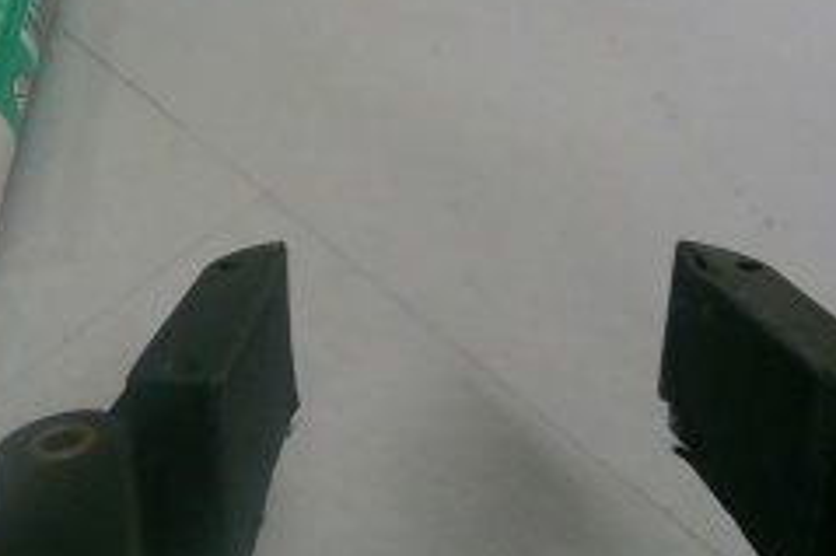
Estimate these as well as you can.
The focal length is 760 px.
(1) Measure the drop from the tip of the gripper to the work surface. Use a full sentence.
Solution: The fingertips are 0.031m off the work surface.
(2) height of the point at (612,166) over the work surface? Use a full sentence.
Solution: Measured up from the work surface, the point at (612,166) is at 0.000m.
